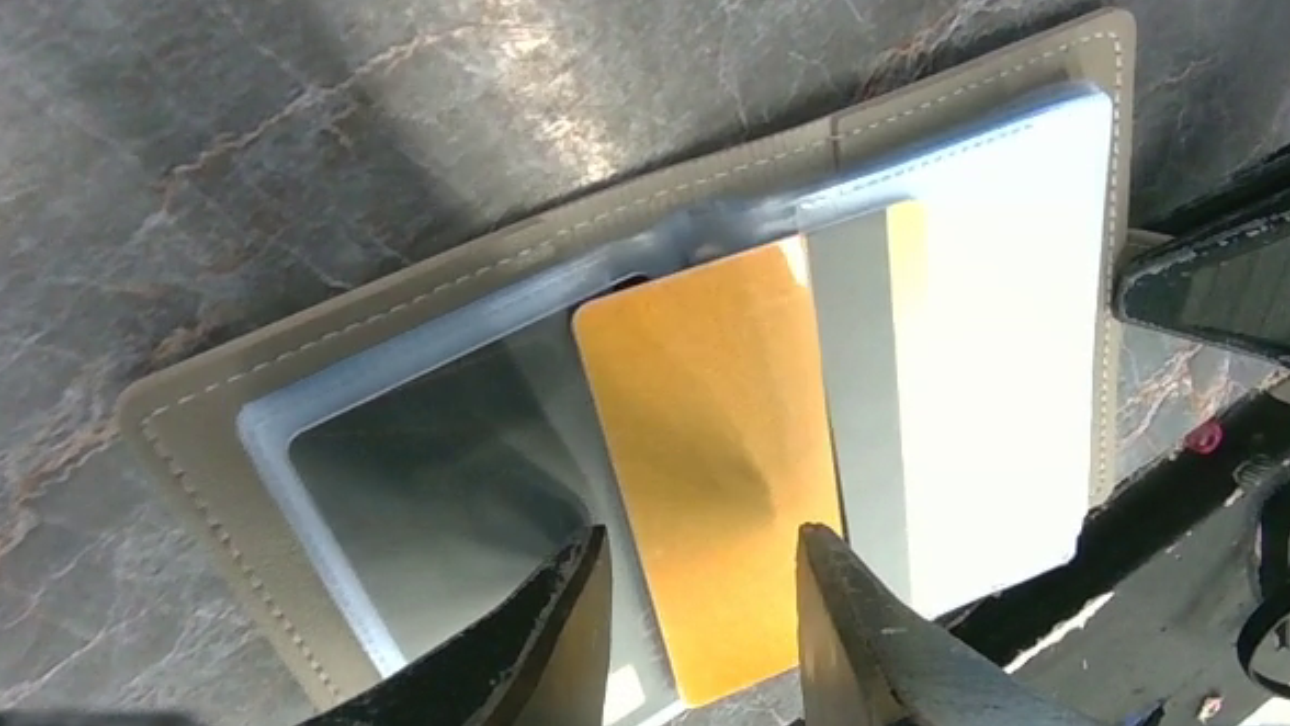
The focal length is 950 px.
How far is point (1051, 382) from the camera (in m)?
0.172
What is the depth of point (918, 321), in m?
0.153
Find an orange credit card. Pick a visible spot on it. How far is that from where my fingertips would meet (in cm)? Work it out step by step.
Where the fingertips would meet: pixel (702, 549), depth ~ 14.9 cm
Orange credit card: pixel (696, 341), depth ~ 13.9 cm
Ahead = object depth - fingertip depth = 13.9 - 14.9 = -1.0 cm
Right of the fingertips ~ -0.1 cm
Down from the fingertips ~ -3.2 cm
Distance = sqrt(ahead**2 + right**2 + down**2) = sqrt((-1.0)**2 + (-0.1)**2 + (-3.2)**2) = 3.4 cm
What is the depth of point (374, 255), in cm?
12.3
